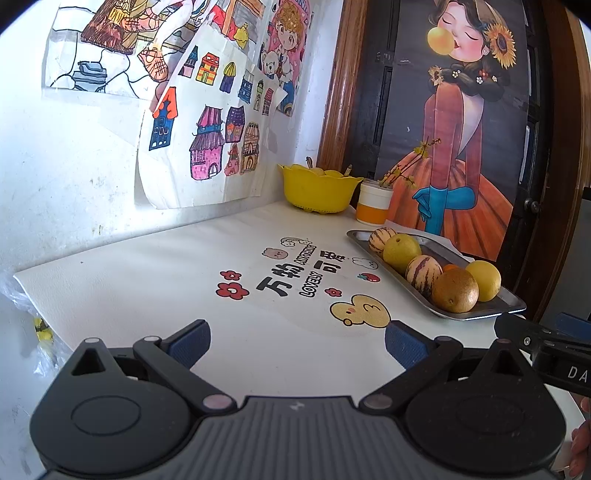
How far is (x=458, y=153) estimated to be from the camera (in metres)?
0.830

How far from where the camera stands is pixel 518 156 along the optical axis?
2.487 ft

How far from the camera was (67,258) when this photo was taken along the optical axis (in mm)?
170

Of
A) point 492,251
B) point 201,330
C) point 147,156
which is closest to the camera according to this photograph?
point 201,330

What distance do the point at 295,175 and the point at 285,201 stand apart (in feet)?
0.416

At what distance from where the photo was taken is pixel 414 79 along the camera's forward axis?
784 millimetres

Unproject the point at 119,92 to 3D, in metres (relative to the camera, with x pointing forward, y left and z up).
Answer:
(0.191, 0.177, 0.162)

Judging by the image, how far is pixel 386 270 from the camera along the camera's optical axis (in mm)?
347

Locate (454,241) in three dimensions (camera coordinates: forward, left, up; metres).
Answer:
(0.936, -0.608, 0.057)

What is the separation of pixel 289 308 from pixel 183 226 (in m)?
0.221

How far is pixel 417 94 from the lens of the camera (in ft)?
2.625

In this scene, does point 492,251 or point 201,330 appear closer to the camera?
point 201,330

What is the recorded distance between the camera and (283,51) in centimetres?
48.8

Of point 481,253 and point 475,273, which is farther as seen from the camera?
point 481,253

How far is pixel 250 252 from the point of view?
0.347 m

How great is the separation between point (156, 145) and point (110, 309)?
0.206 m

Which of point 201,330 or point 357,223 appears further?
point 357,223

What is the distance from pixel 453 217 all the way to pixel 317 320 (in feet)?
2.987

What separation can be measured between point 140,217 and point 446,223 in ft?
3.243

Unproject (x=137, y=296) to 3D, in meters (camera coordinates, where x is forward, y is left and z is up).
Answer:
(0.182, 0.123, -0.031)

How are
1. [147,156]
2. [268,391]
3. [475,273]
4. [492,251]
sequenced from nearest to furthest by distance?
[268,391]
[147,156]
[475,273]
[492,251]

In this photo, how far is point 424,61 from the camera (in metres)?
0.746

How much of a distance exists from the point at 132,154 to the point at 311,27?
2.192 feet
